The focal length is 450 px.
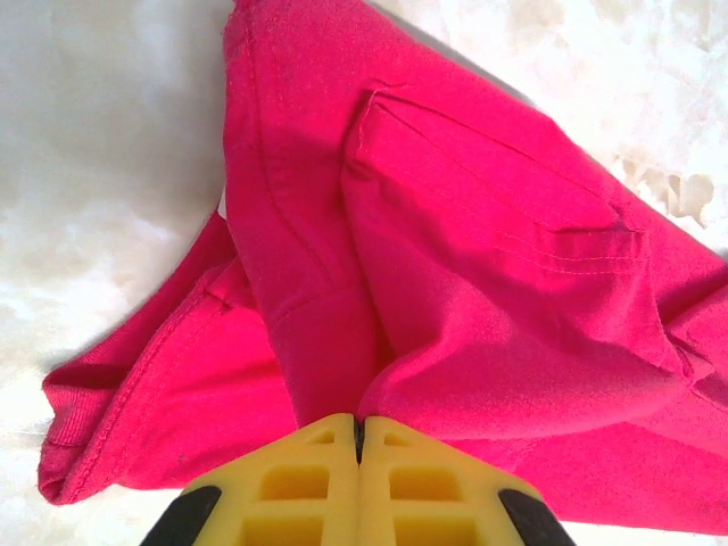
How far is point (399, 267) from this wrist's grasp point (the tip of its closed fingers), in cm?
7.1

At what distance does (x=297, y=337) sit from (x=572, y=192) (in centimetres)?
13.8

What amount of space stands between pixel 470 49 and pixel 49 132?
15.4cm

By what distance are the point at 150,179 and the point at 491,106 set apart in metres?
0.129

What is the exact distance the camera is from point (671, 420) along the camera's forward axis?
0.805 ft

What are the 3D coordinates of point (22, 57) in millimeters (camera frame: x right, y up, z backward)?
(-97, 63, -128)

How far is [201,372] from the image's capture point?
157 millimetres

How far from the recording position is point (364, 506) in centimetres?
6.0

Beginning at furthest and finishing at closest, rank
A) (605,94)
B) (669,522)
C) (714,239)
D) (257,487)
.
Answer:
(669,522) > (714,239) > (605,94) > (257,487)

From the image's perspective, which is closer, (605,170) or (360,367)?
(360,367)

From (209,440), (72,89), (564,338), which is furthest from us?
(564,338)

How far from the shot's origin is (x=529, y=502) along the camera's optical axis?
0.200ft

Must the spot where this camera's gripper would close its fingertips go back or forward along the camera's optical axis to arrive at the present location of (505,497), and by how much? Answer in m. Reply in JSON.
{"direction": "back", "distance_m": 0.032}

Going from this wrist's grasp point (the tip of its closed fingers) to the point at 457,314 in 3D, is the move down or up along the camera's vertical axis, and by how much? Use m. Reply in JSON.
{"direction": "up", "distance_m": 0.021}

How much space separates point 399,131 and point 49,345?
0.139 meters

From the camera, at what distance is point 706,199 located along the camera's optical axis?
0.250m

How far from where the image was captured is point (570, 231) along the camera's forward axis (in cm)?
19.8

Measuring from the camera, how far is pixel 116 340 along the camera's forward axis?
5.84 inches

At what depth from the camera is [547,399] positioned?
16.3 centimetres

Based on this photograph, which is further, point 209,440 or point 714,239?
point 714,239

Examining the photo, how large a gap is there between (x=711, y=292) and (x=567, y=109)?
0.144m

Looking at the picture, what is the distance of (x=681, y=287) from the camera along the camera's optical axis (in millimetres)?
244

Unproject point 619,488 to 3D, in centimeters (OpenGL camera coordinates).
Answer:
(15.2, -12.2, -25.6)

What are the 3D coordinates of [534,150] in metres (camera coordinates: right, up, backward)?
(0.074, 0.053, -0.186)

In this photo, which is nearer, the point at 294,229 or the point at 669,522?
the point at 294,229

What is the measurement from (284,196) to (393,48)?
65 millimetres

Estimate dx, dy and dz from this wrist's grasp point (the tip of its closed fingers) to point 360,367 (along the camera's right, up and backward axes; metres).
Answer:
(0.000, 0.007, -0.043)
